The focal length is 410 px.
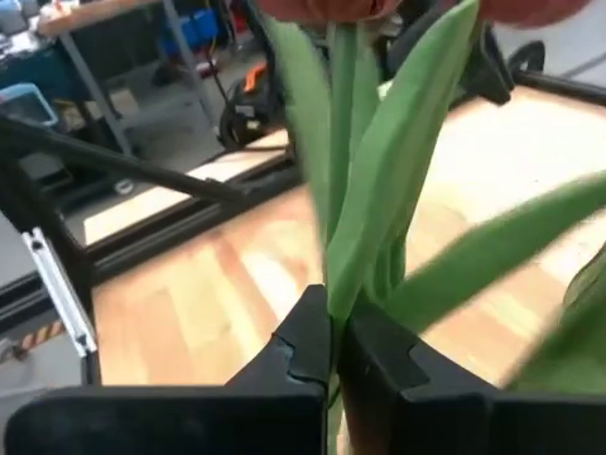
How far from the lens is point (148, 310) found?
0.471 metres

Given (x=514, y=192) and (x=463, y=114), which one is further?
(x=463, y=114)

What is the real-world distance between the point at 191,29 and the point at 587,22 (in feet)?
9.901

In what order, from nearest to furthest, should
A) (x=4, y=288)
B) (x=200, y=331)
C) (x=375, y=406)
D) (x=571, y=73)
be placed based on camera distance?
(x=375, y=406) < (x=200, y=331) < (x=4, y=288) < (x=571, y=73)

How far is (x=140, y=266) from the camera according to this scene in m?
0.538

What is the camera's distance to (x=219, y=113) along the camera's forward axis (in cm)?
286.4

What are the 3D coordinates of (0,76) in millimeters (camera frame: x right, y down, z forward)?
(-1514, -755, 1992)

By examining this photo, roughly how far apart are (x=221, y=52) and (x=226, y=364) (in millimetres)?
3709

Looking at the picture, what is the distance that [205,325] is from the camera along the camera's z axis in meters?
0.432

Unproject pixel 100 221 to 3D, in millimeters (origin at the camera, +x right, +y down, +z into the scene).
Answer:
(-324, -9, 641)

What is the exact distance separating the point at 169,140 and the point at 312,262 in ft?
8.593

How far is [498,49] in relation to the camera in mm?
355

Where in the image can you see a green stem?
[341, 164]

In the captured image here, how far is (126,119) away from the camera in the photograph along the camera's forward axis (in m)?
2.485

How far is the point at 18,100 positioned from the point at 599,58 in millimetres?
3272

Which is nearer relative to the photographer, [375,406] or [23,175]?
[375,406]

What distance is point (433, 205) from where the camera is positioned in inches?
19.56

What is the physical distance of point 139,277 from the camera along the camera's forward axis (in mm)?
520
